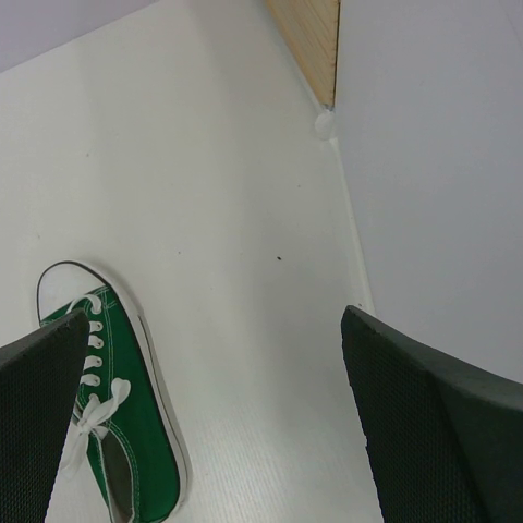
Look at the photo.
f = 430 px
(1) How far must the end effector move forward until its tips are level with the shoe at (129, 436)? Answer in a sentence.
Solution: To be level with the shoe at (129, 436), the gripper must still advance 0.030 m.
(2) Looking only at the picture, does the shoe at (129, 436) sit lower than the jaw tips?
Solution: Yes.
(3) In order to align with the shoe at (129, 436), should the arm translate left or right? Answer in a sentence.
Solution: For alignment with the shoe at (129, 436), the direction of travel is left.
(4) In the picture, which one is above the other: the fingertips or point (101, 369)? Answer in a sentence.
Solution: The fingertips appear above point (101, 369) in the picture.
